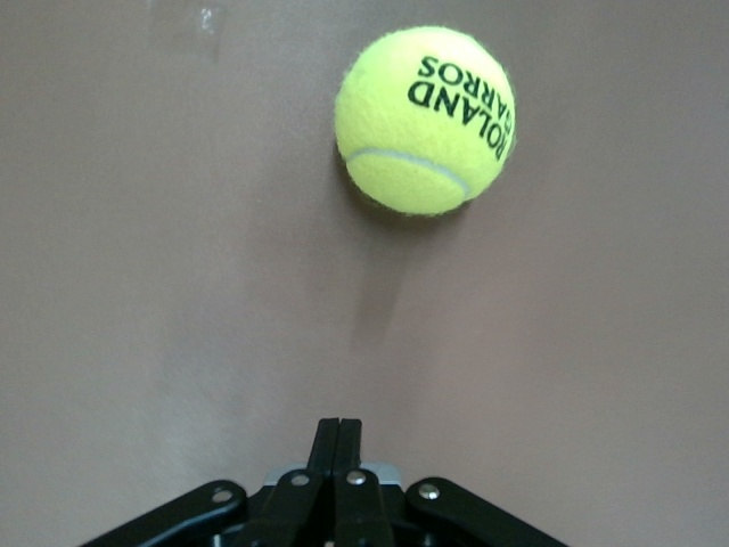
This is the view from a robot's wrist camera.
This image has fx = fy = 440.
Point to a ball.
(424, 120)
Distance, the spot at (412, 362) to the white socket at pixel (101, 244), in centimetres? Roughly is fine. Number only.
no white socket in this image
For this image, determine the depth of the spot at (109, 68). Use centimetres. Roughly is fine. Number only.
18
